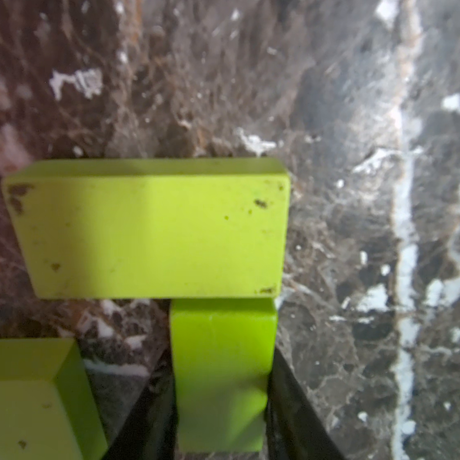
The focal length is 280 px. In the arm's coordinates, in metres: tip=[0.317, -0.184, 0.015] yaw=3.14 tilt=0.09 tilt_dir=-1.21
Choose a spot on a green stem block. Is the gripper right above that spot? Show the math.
Green stem block: pixel (223, 373)
Going straight down, the gripper lands at: (222, 362)
Gap right in the image ≈ 0.001 m
Gap up in the image ≈ 0.012 m (as if seen from straight overhead; perspective puts the point's pixel below the landing spot)
Image right, in the arm's axes = (cos(yaw), sin(yaw)) = (cos(3.14), sin(3.14)) = (-1.000, 0.002)
Image up, in the arm's axes = (-sin(yaw), cos(yaw)) = (-0.002, -1.000)
Move = gap right × image right + gap up × image up = 0.001 × (-1.000, 0.002) + 0.012 × (-0.002, -1.000) = (-0.001, -0.012) m
Target = tip + move = (0.317, -0.184) + (-0.001, -0.012) = (0.316, -0.196) m
Length of the move = √((-0.001)² + (-0.012)²) = 0.012 m
Lined up (within 0.02 m)? 0.012 < 0.02, so yes
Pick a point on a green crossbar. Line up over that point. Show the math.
Green crossbar: pixel (150, 228)
Going straight down, the gripper lands at: (222, 362)
Gap right in the image ≈ -0.015 m
Gap up in the image ≈ 0.056 m
Image right, in the arm's axes = (cos(yaw), sin(yaw)) = (cos(3.14), sin(3.14)) = (-1.000, 0.002)
Image up, in the arm's axes = (-sin(yaw), cos(yaw)) = (-0.002, -1.000)
Move = gap right × image right + gap up × image up = -0.015 × (-1.000, 0.002) + 0.056 × (-0.002, -1.000) = (0.015, -0.056) m
Target = tip + move = (0.317, -0.184) + (0.015, -0.056) = (0.332, -0.240) m
Length of the move = √(0.015² + (-0.056)²) = 0.058 m
Already lined up (within 0.02 m)? 0.058 ≥ 0.02, so no
